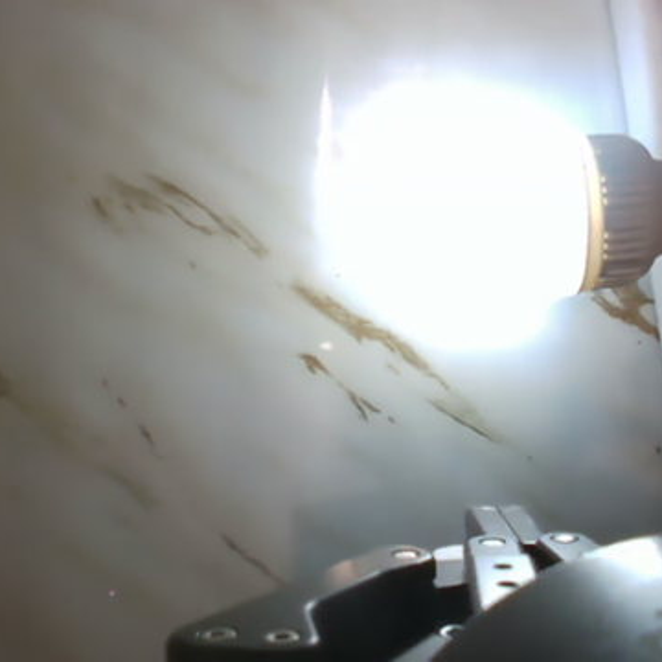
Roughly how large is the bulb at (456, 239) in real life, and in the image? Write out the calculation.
Actual size ~ 10.8 cm
Edges: (456, 81), (456, 348)
Size in the image = 348 - 81 = 267 px
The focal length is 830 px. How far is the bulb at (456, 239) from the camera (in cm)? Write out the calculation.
Depth = focal length * actual size / size in the image = 830 * 10.8 / 267 = 33.6 cm
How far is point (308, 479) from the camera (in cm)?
34.9
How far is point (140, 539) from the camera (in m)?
0.353
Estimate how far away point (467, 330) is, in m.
0.342
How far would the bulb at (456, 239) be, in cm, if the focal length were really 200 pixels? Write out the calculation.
Depth = focal length * actual size / size in the image = 200 * 10.8 / 267 = 8.1 cm
